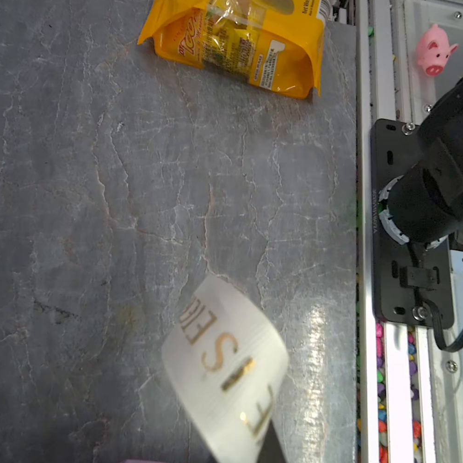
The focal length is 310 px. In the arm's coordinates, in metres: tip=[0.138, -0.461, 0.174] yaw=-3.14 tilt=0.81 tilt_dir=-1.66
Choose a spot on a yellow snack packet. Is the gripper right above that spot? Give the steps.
Yellow snack packet: at (237, 34)
Going straight down, the gripper lands at: (238, 436)
Gap right in the image ≈ 0.010 m
Gap up in the image ≈ 0.281 m
Image right, in the arm's axes = (cos(yaw), sin(yaw)) = (cos(-3.14), sin(-3.14)) = (-1.000, -0.002)
Image up, in the arm's axes = (-sin(yaw), cos(yaw)) = (0.002, -1.000)
Move = gap right · image right + gap up · image up = 0.010 · (-1.000, -0.002) + 0.281 · (0.002, -1.000) = (-0.009, -0.281) m
Goal = tip + move = (0.138, -0.461) + (-0.009, -0.281) = (0.129, -0.742) m
Length of the move = √((-0.009)² + (-0.281)²) = 0.281 m
Lined up (within 0.02 m)? 0.281 ≥ 0.02, so no
